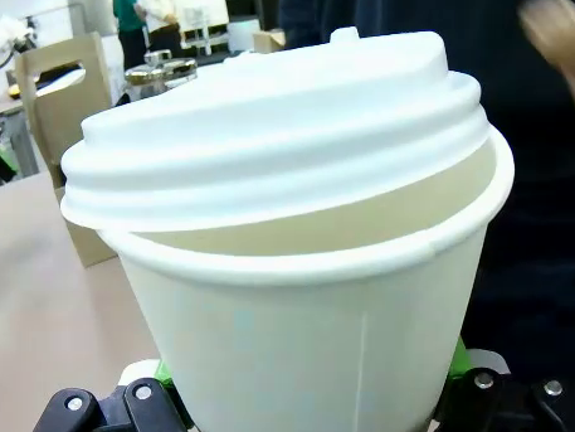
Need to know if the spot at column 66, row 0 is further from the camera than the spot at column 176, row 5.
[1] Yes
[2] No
1
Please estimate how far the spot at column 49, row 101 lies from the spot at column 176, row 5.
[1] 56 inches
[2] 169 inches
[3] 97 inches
2
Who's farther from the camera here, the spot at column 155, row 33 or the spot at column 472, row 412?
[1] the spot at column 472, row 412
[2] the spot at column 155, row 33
2
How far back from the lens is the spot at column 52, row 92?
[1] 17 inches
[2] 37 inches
1
